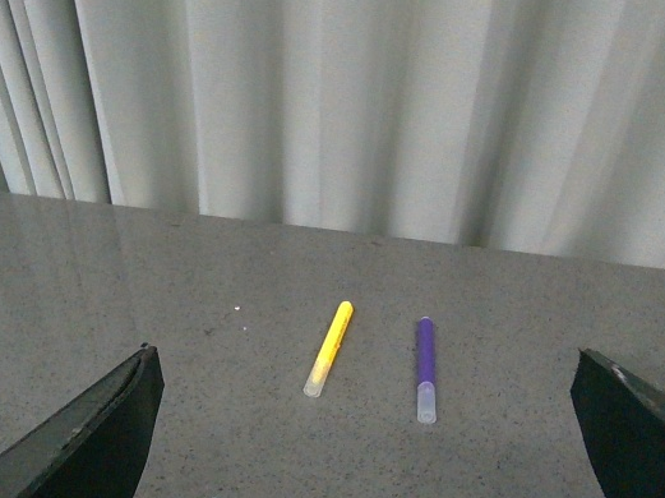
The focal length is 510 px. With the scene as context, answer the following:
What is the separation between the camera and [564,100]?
0.590m

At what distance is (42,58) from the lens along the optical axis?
622mm

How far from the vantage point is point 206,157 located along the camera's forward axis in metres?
0.684

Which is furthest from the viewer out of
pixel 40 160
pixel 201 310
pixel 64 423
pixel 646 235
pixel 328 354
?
pixel 40 160

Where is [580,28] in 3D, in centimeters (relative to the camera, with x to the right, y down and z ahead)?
(26.4, -23.4, 55.3)

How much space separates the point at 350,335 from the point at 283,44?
354 millimetres

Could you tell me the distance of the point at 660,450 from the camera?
0.258ft

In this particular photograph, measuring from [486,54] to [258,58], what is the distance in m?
0.266

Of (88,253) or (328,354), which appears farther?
(88,253)

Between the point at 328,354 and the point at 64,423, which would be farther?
the point at 328,354

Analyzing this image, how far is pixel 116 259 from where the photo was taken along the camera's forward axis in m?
0.619

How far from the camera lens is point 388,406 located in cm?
43.9

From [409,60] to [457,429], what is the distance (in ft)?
1.341

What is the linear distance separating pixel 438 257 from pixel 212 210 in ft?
1.064

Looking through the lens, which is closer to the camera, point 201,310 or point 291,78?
point 201,310

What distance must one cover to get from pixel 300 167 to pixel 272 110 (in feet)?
0.269

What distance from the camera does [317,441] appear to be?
0.401 m

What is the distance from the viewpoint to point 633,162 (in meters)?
0.645

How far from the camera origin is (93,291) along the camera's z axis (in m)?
0.559

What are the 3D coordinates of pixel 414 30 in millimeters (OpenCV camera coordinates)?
(91, -245, 579)

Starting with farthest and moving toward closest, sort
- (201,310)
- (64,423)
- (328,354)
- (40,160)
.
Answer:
(40,160) > (201,310) > (328,354) > (64,423)

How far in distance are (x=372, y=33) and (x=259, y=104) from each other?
16.7 centimetres

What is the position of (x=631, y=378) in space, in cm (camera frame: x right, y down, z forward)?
(5.3, 2.3, 9.0)
